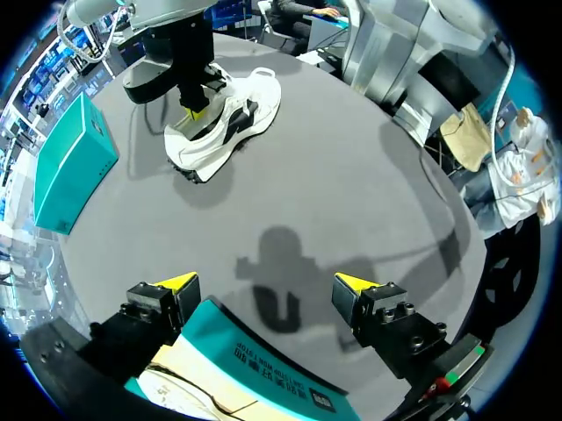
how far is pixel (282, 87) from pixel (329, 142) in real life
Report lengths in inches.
8 inches
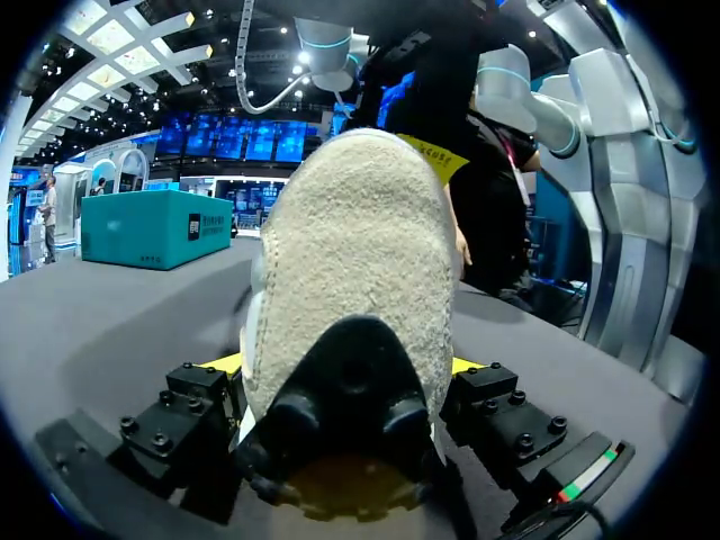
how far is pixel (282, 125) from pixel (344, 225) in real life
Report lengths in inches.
237 inches
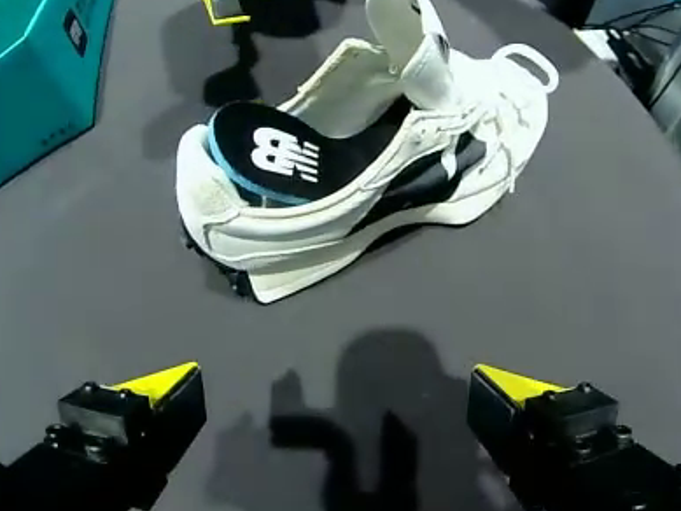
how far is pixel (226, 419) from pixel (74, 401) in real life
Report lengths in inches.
7 inches
